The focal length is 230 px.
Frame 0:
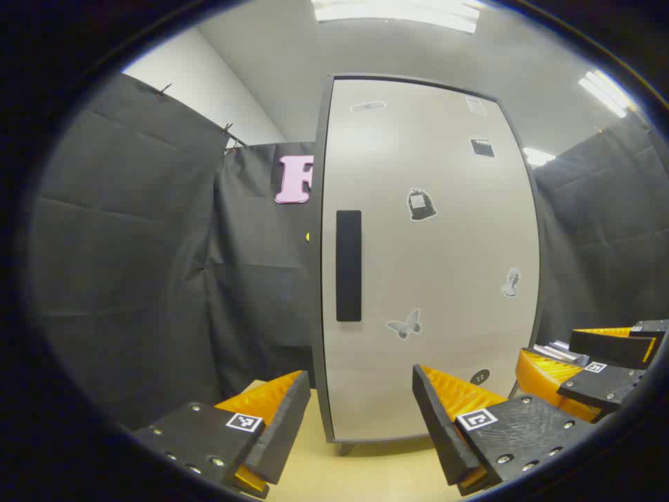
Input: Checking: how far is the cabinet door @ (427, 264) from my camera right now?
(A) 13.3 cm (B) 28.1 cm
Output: (B) 28.1 cm
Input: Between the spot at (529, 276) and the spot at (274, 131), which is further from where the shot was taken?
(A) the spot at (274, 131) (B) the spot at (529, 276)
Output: (A) the spot at (274, 131)
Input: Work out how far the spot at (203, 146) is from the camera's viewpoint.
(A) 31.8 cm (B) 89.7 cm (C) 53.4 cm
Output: (B) 89.7 cm
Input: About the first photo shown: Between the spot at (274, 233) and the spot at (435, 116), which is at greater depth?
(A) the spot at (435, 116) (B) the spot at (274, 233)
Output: (B) the spot at (274, 233)
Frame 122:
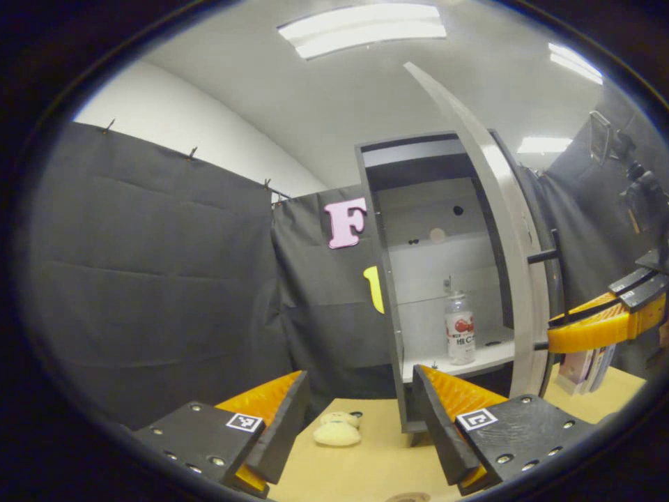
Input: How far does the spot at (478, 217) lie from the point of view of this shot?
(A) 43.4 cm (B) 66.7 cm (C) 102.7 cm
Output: (B) 66.7 cm
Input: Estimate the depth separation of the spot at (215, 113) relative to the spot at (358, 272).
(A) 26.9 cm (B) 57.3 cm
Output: (A) 26.9 cm
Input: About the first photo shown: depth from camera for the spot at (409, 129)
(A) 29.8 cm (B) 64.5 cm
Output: (A) 29.8 cm
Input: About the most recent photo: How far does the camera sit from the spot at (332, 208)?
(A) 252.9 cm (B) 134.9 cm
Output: (B) 134.9 cm
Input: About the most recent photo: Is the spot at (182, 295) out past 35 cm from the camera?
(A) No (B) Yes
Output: (B) Yes
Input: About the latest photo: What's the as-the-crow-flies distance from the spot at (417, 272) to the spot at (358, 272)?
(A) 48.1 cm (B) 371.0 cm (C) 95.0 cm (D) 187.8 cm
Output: (A) 48.1 cm
